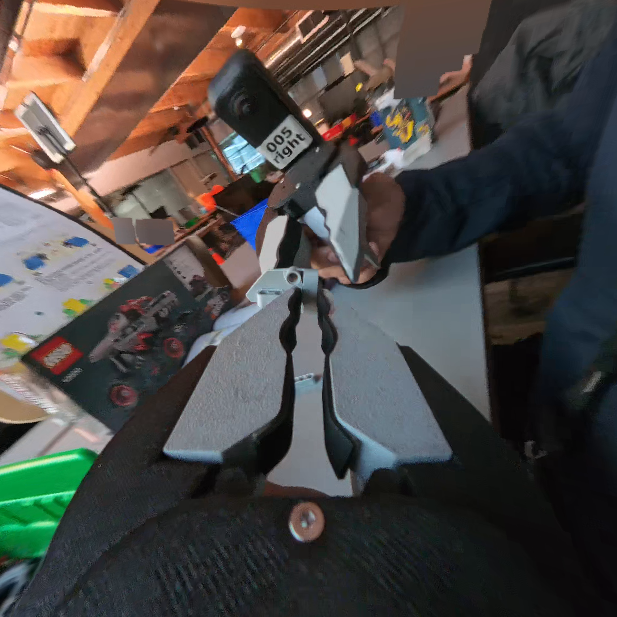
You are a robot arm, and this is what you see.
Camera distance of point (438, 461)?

Point (438, 461) lies at roughly 0.062 meters from the camera.

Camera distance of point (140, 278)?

Point (140, 278) lies at roughly 0.390 meters from the camera.

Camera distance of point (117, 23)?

Point (117, 23) lies at roughly 3.617 meters from the camera.

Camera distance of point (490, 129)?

Point (490, 129) lies at roughly 1.013 meters from the camera.

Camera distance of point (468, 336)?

Point (468, 336) lies at roughly 0.214 meters from the camera.

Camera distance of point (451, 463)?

Point (451, 463) lies at roughly 0.061 meters from the camera.

